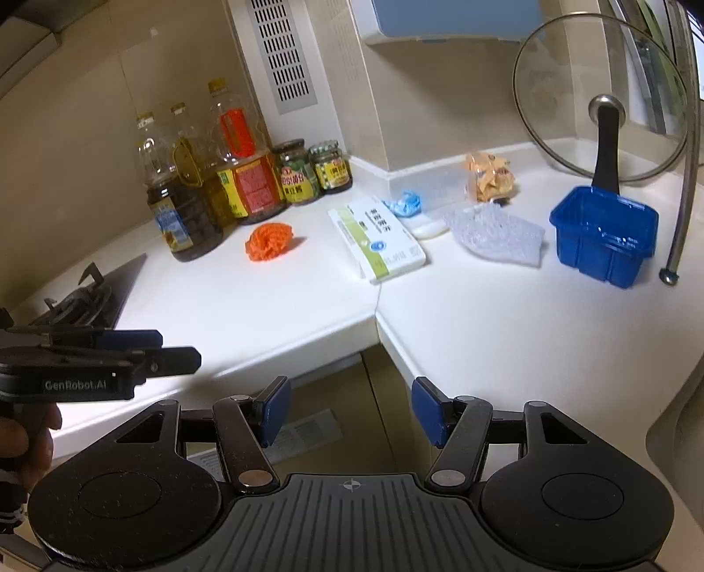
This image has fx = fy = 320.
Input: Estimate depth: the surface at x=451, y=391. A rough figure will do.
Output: about 23 centimeters
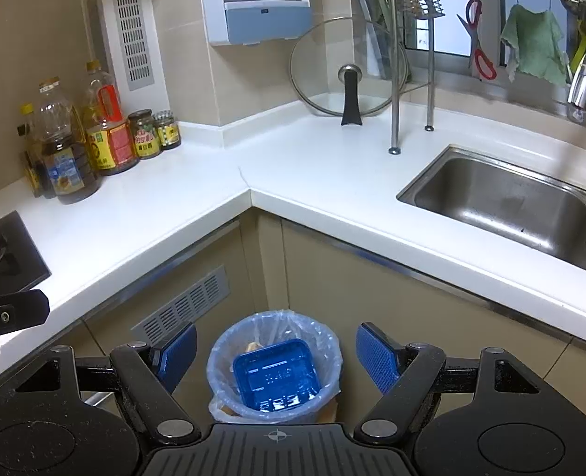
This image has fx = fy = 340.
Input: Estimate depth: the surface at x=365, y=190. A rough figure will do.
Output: about 62 centimeters
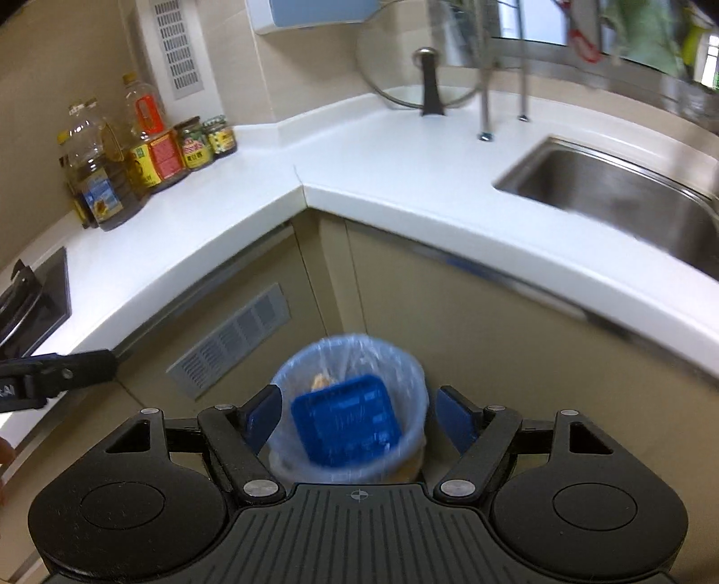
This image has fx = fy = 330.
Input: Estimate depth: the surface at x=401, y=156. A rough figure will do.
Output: about 50 centimeters
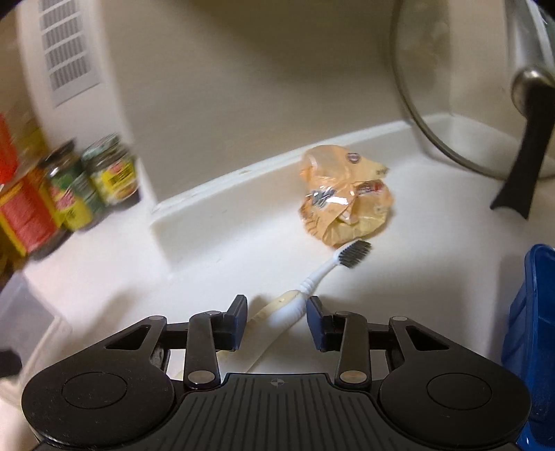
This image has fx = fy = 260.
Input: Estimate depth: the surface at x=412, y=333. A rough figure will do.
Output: about 8 centimeters
